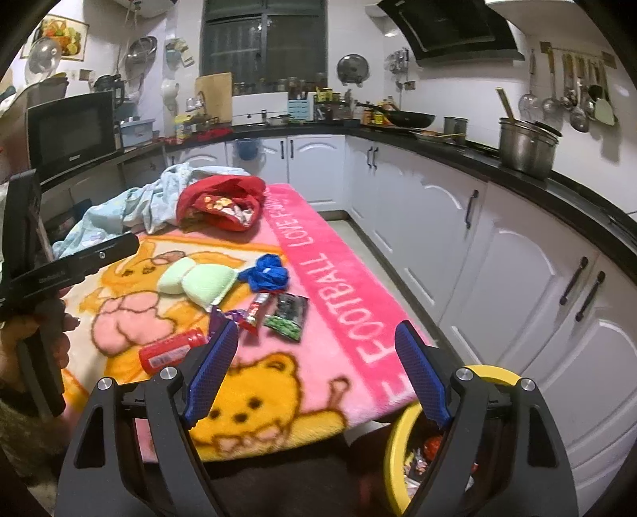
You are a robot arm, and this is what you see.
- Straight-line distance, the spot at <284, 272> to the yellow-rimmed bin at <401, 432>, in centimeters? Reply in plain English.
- About 27.5 cm apart.
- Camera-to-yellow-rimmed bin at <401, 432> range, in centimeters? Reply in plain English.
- That's 21.9 cm.
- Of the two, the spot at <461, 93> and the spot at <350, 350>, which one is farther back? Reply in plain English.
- Probably the spot at <461, 93>.
